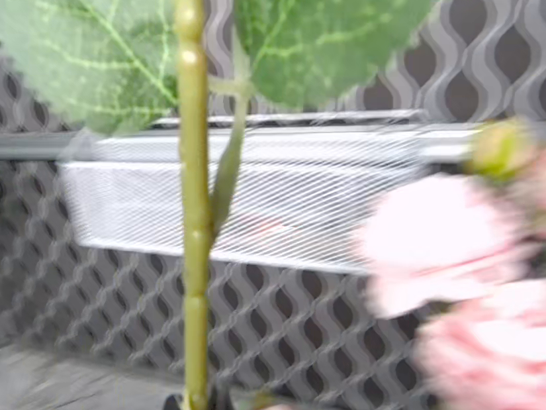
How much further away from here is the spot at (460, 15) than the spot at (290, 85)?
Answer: 15.7 inches.
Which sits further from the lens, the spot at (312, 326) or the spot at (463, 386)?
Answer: The spot at (312, 326).
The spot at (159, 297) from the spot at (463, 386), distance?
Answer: 23.5 inches.
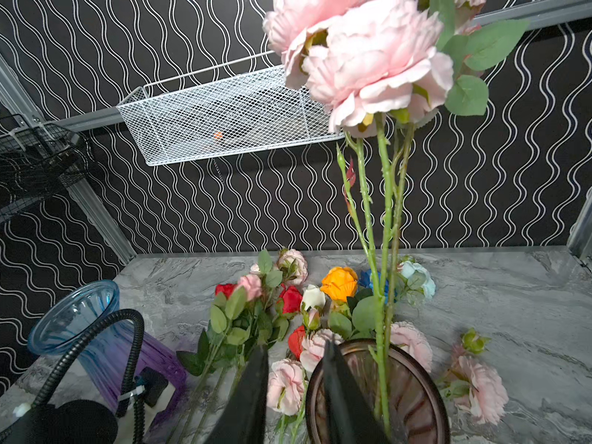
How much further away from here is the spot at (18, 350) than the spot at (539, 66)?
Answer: 7.8 inches.
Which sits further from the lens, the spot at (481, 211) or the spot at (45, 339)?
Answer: The spot at (481, 211).
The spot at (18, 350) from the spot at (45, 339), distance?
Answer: 18.0 inches.
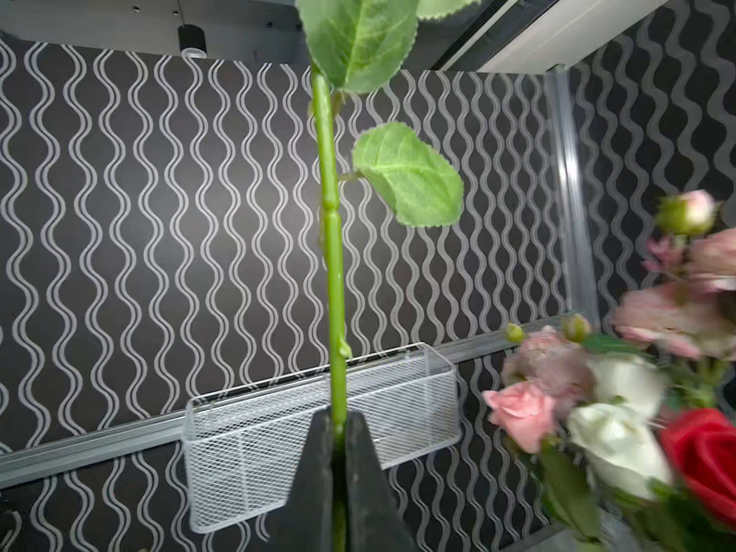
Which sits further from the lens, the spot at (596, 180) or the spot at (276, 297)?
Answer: The spot at (596, 180).
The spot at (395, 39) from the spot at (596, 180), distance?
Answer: 31.8 inches.
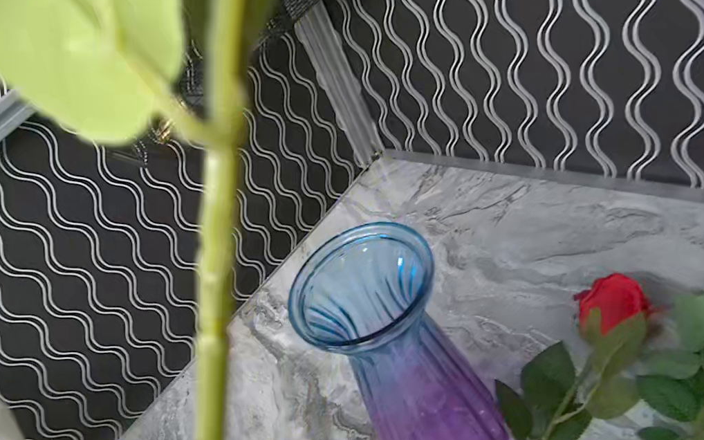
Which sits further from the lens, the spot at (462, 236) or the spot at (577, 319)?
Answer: The spot at (462, 236).
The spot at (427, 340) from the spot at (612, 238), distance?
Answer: 11.9 inches.
